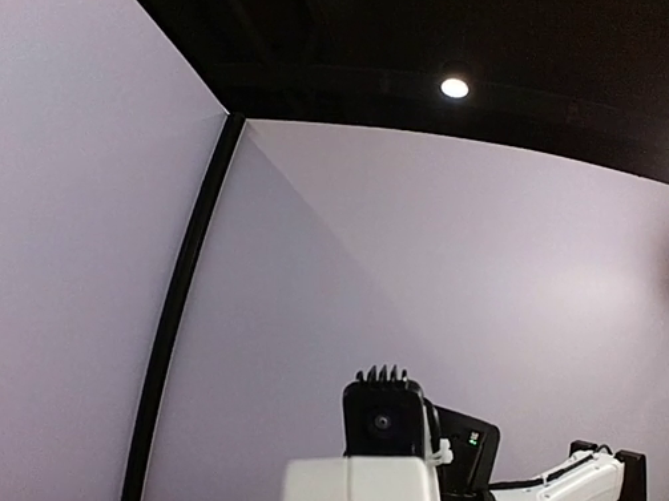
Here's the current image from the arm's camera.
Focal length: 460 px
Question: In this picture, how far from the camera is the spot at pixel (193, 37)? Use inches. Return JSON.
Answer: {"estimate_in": 111.1}

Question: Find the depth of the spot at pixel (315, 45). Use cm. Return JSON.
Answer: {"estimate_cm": 275.3}

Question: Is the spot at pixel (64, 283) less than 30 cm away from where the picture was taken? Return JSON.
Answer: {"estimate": false}

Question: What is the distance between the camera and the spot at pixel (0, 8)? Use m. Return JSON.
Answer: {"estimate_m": 0.403}

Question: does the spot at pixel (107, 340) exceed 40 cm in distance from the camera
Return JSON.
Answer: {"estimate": true}

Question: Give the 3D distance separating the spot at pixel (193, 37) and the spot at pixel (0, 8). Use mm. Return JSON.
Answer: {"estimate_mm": 2744}

